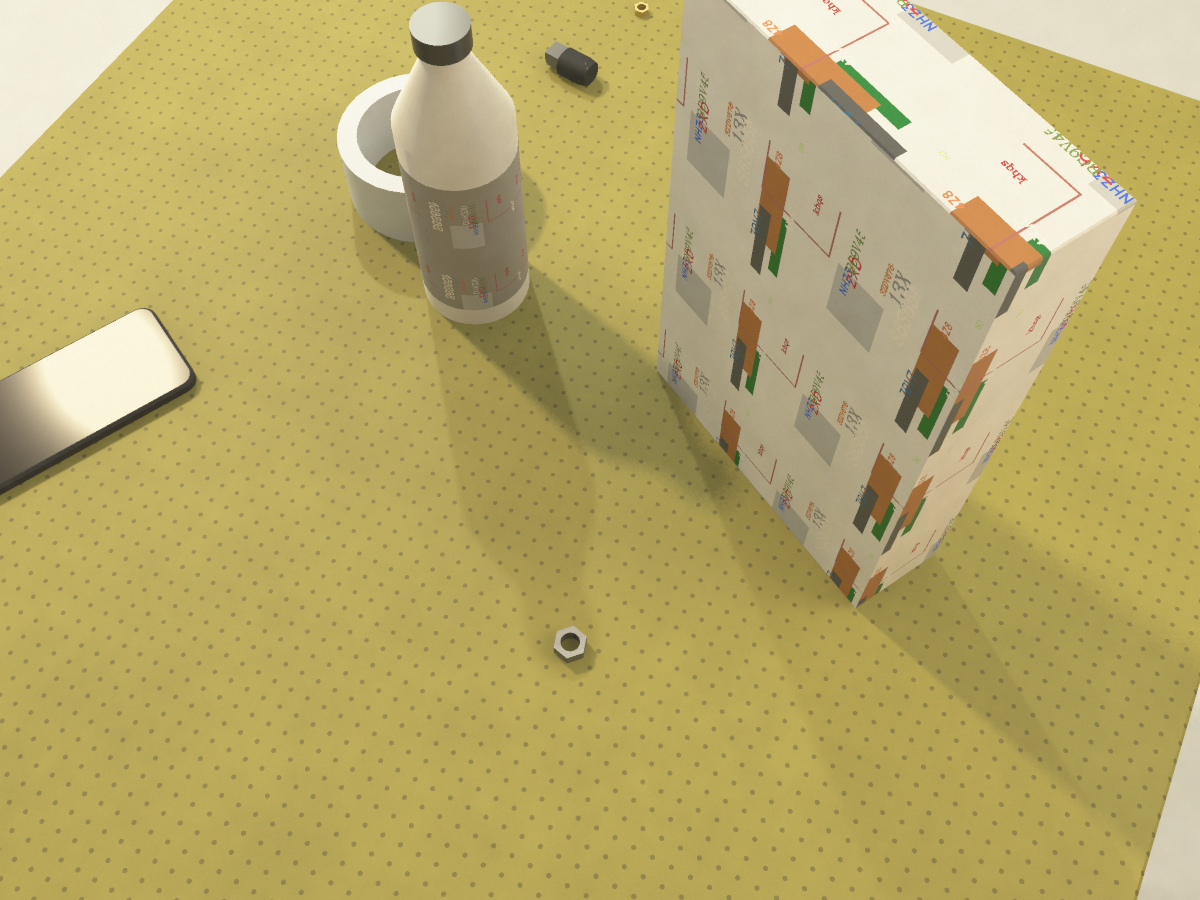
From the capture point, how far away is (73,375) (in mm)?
739

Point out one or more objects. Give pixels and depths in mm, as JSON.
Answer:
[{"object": "nut", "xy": [566, 635], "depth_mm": 663}, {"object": "box", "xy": [864, 265], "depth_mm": 492}]

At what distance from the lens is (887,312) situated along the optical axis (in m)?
0.495

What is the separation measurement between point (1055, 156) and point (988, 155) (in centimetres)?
2.4

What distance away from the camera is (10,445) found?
716 mm

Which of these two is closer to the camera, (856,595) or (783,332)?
(783,332)

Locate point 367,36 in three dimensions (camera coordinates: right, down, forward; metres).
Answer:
(-0.166, -0.296, 0.888)

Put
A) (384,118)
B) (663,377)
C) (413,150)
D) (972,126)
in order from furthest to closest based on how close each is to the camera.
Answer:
(384,118) → (663,377) → (413,150) → (972,126)

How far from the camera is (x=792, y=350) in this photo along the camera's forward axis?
1.913 feet

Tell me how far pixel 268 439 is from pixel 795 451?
1.011ft

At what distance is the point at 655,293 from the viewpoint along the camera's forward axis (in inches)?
30.65

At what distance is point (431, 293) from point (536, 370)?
0.081 meters

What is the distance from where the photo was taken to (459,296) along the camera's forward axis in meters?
0.743

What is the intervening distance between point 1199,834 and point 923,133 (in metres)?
1.211

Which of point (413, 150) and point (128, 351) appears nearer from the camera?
point (413, 150)

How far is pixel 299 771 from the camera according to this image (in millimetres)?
633

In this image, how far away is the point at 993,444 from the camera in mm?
577

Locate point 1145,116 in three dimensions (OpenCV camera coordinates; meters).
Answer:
(0.373, -0.228, 0.850)
